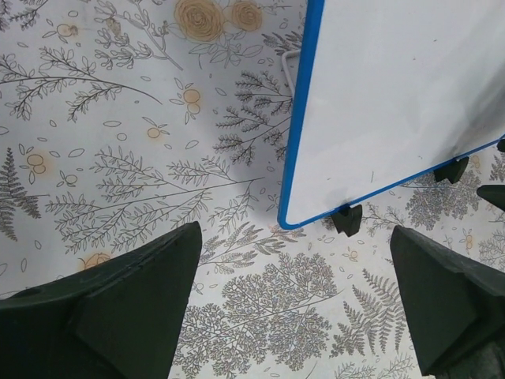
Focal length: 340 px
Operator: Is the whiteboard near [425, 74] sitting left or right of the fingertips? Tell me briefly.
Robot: The whiteboard near [425, 74] lies to the gripper's right.
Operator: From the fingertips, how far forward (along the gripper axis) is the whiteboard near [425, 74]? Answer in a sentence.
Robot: The fingertips would come level with the whiteboard near [425, 74] after a forward move of 113 mm.
